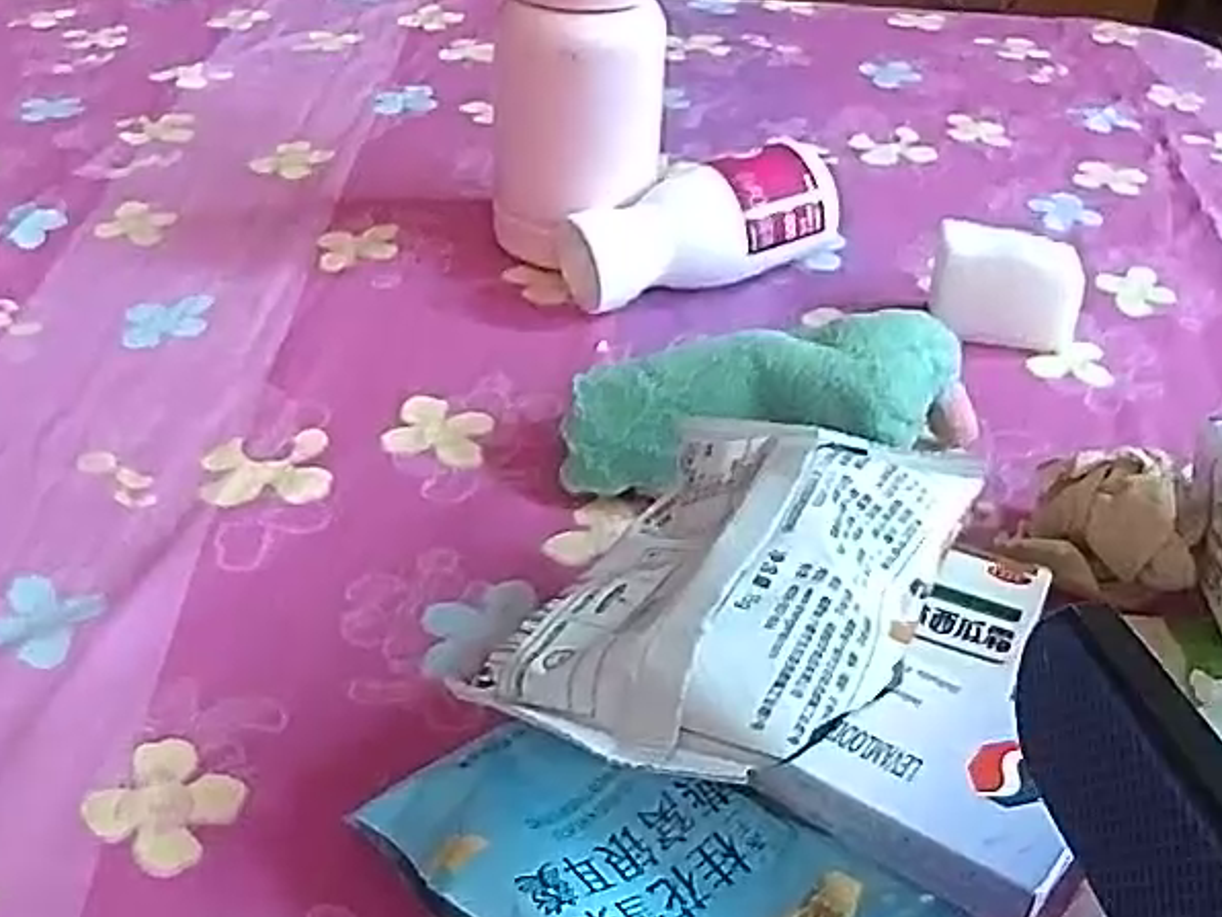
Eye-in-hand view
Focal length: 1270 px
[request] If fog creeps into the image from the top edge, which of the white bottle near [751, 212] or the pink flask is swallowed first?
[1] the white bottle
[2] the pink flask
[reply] 2
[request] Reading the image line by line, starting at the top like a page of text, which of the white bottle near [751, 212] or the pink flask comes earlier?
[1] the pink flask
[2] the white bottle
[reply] 1
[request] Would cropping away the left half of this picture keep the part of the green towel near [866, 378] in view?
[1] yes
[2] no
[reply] 1
